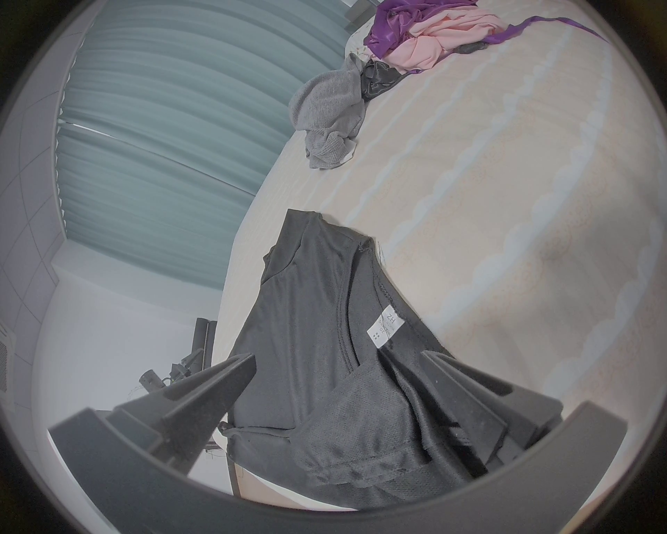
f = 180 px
Query: From where this photo was taken, how far away is the spot at pixel x=355, y=281?
A) 10.6 cm B) 17.4 cm
Result: B
Query: distance from camera to the spot at pixel x=443, y=336?
A) 2.4 cm B) 10.4 cm C) 5.0 cm D) 21.6 cm
Result: B
Query: Out of the spot at pixel x=182, y=234 and the spot at pixel x=387, y=305, which is closer in?
A) the spot at pixel x=182, y=234 B) the spot at pixel x=387, y=305
Result: B
Query: Which one's nearer, the spot at pixel x=391, y=125 or the spot at pixel x=177, y=207?
A) the spot at pixel x=177, y=207 B) the spot at pixel x=391, y=125
Result: B
